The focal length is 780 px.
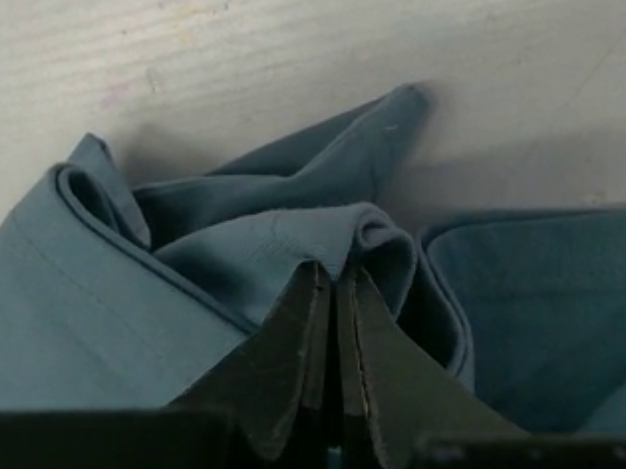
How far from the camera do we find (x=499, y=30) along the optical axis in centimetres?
20.0

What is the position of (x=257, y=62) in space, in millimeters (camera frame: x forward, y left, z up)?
(226, 16, 50)

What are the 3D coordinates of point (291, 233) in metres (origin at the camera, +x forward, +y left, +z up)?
(0.168, 0.005, 0.000)

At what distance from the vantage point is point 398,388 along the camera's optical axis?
87mm

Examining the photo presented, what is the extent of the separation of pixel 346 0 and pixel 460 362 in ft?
0.333

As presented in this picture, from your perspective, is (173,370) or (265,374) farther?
(173,370)

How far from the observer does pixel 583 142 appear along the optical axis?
202mm

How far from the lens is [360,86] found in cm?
21.7

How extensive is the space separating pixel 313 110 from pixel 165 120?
4.8 centimetres

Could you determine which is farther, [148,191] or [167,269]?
[148,191]

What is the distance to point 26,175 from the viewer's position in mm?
265

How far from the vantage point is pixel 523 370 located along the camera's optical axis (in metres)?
0.218

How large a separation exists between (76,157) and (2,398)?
0.256ft

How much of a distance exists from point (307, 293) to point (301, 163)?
108mm

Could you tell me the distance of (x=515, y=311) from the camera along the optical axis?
0.215 meters

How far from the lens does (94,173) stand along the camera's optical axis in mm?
222

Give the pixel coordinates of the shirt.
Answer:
(187, 275)

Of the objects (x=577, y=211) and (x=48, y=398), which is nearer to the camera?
(x=577, y=211)
